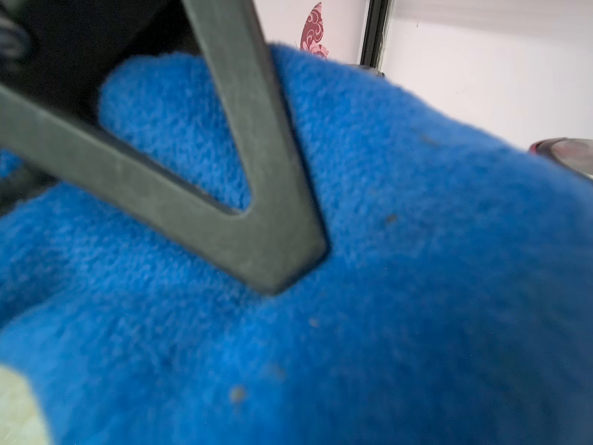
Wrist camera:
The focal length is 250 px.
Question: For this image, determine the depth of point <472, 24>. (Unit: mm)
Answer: About 446 mm.

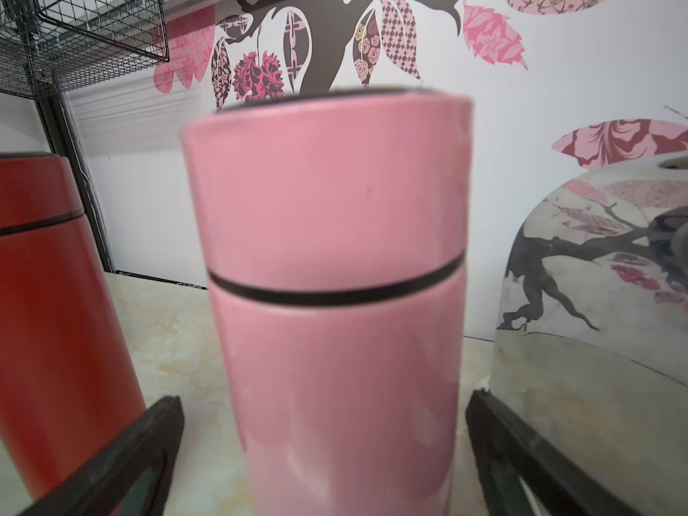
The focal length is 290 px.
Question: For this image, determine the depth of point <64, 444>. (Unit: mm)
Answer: About 155 mm.

